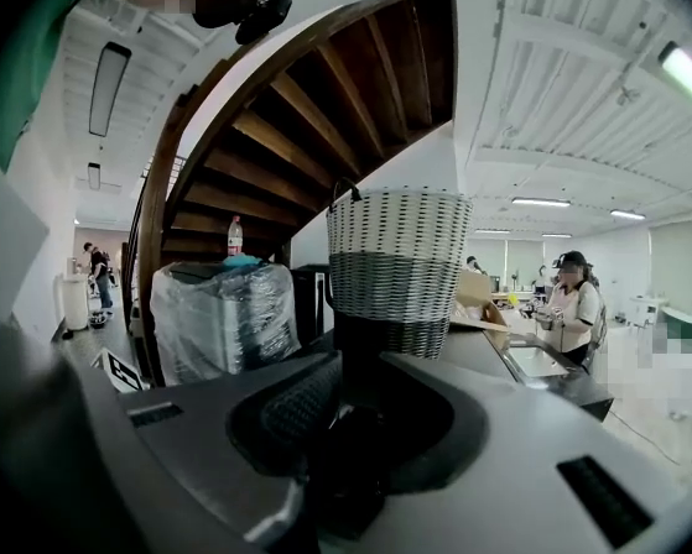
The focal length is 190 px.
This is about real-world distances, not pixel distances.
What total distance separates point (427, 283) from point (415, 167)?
64.96 inches

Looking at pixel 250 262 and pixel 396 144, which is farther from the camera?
pixel 396 144

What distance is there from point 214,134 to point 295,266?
1.61 m

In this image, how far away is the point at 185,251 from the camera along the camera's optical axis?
1.35 m

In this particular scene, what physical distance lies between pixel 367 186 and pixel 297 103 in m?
1.07

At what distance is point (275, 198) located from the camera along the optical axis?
60.64 inches

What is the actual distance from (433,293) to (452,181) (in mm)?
1625

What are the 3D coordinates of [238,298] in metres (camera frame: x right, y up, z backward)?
(-0.407, -0.085, -0.661)

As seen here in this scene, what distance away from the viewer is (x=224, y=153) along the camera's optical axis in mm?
914

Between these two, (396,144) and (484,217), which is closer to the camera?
(396,144)

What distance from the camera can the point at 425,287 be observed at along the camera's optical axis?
374 mm

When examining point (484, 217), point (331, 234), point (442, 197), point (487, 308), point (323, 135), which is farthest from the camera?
point (484, 217)

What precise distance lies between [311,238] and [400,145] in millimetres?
1352

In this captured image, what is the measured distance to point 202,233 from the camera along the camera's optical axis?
1.35 metres

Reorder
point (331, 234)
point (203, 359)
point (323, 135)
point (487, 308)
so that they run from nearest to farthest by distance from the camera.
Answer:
point (331, 234) < point (203, 359) < point (323, 135) < point (487, 308)

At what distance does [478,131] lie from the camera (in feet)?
3.97

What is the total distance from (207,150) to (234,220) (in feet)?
1.47

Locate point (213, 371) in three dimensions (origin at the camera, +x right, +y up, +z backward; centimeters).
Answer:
(-51.5, -37.0, -61.1)

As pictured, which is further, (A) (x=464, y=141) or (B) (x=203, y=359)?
(A) (x=464, y=141)

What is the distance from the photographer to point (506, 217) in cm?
307.1

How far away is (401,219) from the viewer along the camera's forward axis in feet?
1.13

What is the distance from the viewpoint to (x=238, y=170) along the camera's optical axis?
1.04 meters

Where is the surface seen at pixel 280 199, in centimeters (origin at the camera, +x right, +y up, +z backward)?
(-59.9, 69.1, -156.9)
